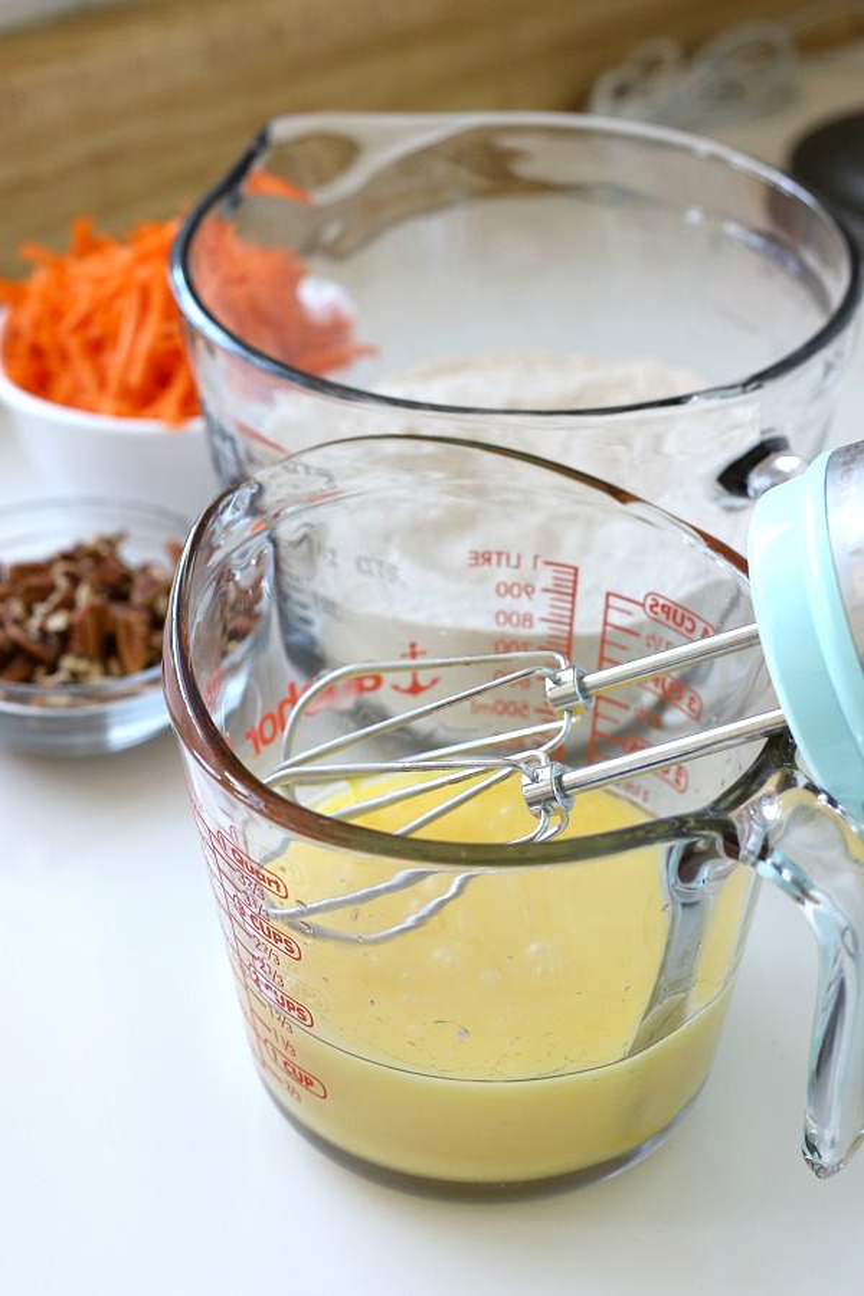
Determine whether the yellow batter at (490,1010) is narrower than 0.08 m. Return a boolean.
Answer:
False
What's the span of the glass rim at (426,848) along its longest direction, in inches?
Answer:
About 5.3 in, I think.
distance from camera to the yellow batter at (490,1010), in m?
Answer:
0.536 m from the camera.
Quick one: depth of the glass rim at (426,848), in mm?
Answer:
492 mm, roughly.
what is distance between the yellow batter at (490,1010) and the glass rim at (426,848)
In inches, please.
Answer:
Roughly 2.4 in.
